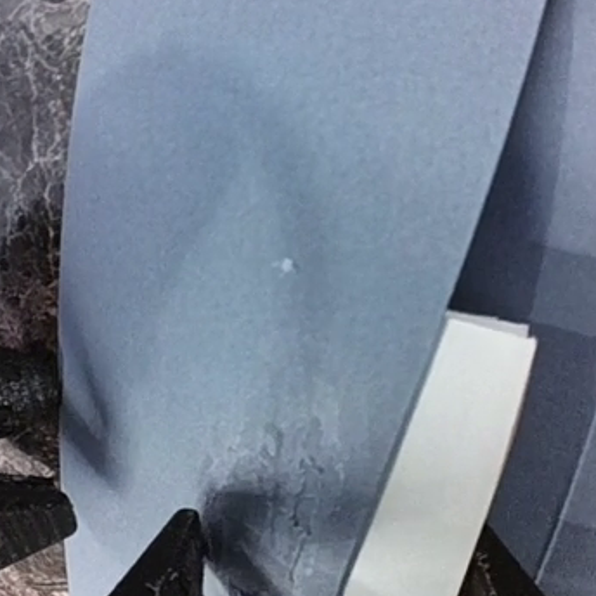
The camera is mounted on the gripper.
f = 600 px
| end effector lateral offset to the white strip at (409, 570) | 13mm right. |
